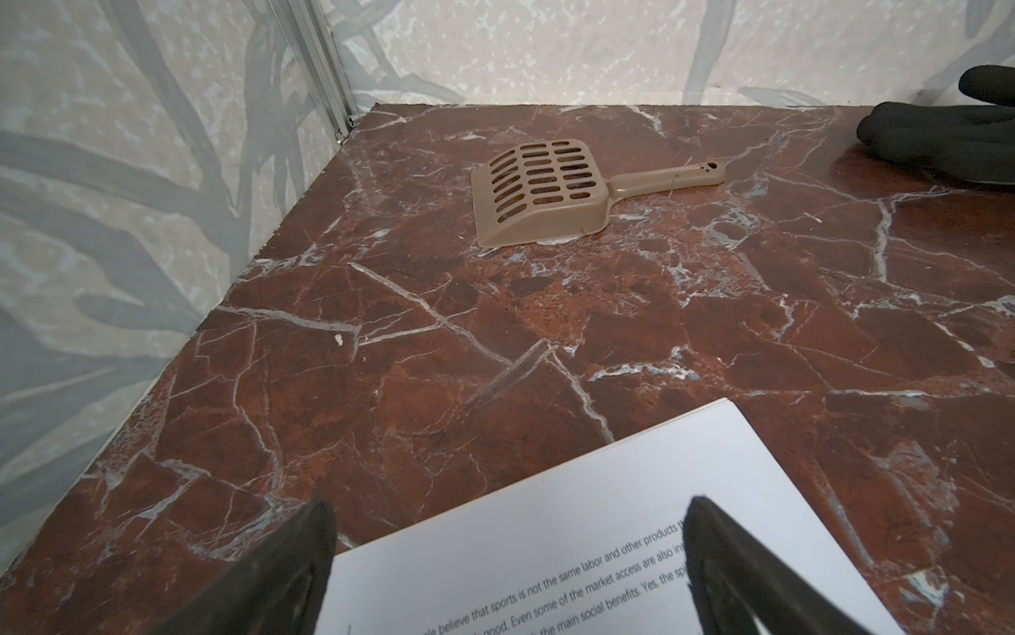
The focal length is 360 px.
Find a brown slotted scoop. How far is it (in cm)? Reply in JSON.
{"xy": [544, 194], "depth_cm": 24.5}
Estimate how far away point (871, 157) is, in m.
0.280
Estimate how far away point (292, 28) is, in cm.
35.0
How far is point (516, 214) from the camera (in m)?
0.242
